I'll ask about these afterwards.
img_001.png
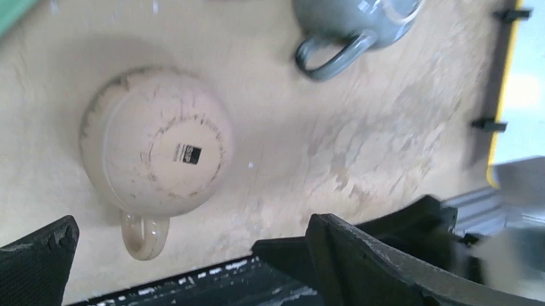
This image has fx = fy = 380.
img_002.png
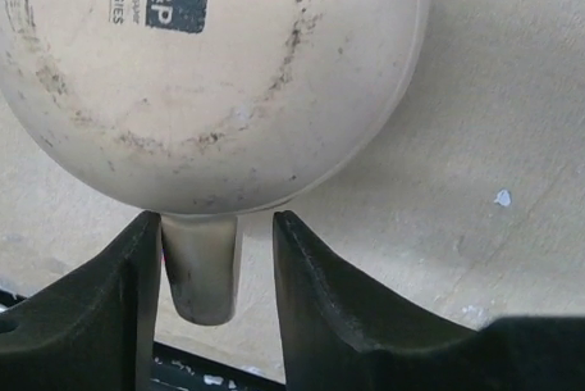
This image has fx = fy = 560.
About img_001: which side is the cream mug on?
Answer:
Left
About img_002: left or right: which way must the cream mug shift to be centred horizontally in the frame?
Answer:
Right
